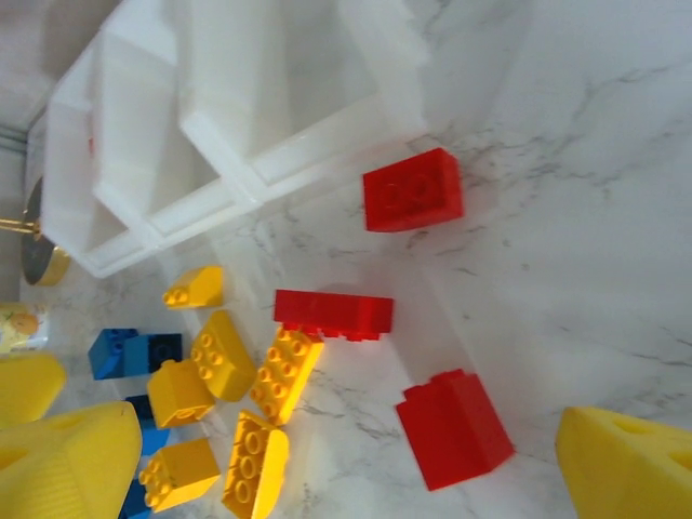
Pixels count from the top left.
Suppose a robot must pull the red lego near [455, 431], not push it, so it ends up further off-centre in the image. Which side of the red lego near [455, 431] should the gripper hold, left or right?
Right

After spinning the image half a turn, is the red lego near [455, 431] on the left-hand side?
Yes

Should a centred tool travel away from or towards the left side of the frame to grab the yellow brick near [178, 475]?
Towards

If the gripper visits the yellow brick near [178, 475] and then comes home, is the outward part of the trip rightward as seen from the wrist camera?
No

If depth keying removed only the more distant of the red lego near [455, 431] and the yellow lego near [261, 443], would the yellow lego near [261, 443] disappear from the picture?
Yes

